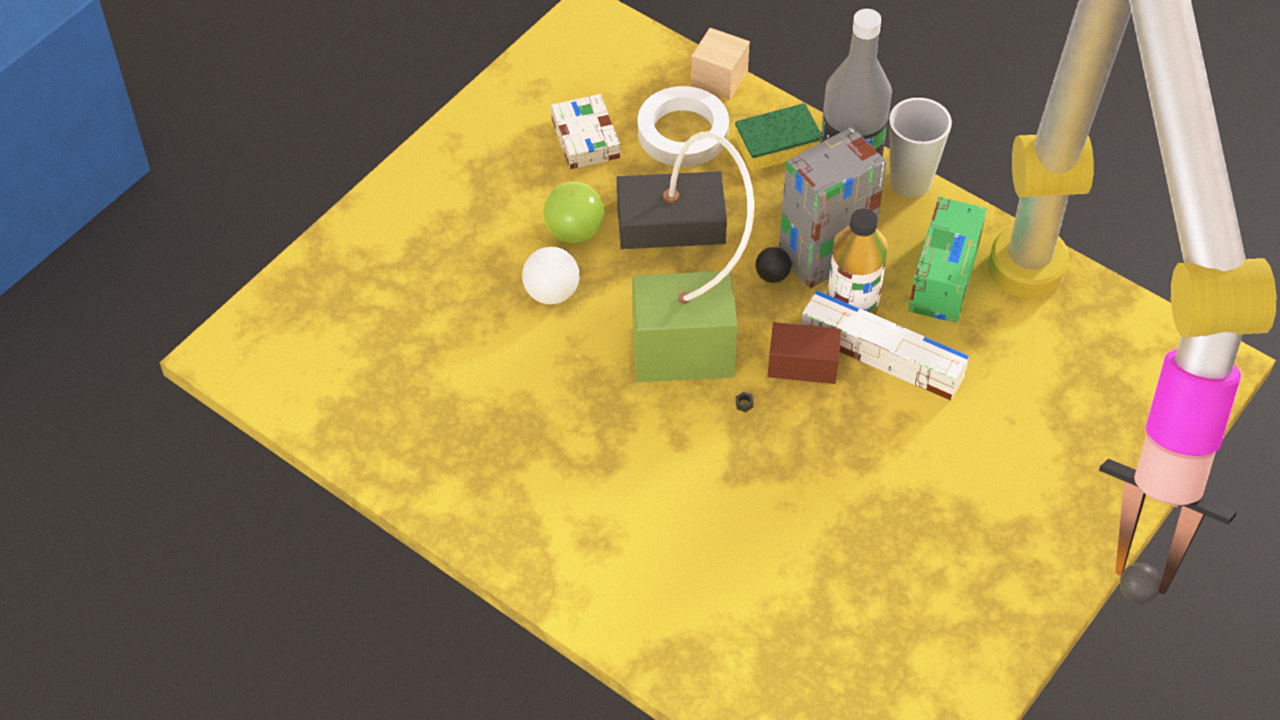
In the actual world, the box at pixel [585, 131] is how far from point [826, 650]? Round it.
~0.8 meters
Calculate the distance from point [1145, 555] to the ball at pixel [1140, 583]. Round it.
~1.2 meters
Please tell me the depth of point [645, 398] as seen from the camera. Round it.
~2.3 meters
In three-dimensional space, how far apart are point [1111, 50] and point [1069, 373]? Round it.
~0.4 meters
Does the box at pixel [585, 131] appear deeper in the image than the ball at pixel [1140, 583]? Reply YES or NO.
YES
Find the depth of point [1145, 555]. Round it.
~3.1 meters
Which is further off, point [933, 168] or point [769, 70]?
point [769, 70]
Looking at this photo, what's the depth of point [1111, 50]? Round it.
~2.0 meters
